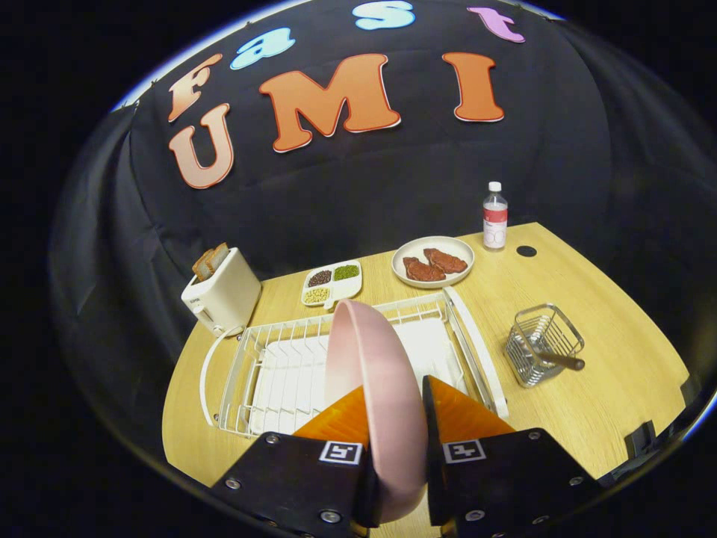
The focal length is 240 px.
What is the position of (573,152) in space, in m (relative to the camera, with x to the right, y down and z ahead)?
(0.623, -0.430, 0.437)

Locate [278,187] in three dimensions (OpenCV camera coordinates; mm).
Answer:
(-231, -261, 631)

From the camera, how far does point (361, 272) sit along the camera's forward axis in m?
0.606

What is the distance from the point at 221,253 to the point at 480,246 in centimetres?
64.2

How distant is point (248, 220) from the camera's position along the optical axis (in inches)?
27.55

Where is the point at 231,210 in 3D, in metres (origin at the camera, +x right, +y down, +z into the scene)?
(-0.406, -0.210, 0.679)

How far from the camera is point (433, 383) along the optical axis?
117mm

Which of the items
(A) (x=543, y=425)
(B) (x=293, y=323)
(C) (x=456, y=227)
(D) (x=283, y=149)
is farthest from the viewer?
(C) (x=456, y=227)

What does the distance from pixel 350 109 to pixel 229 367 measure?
0.735 metres

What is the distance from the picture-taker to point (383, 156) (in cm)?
56.6

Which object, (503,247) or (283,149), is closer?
(503,247)

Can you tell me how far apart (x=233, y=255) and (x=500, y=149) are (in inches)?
30.11

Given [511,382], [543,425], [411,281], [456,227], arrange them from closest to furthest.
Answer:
[543,425] → [511,382] → [411,281] → [456,227]

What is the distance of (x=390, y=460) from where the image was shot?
5.9 centimetres

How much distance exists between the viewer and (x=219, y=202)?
660 millimetres

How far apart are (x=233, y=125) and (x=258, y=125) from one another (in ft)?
0.287

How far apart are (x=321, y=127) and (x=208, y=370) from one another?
71.7 centimetres

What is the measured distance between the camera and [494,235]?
0.493 metres

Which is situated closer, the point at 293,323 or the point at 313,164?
the point at 293,323

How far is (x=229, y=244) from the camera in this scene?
0.758m

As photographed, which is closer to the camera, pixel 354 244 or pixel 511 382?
pixel 511 382

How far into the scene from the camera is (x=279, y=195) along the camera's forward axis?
64.6 cm

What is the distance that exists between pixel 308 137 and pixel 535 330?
684 mm
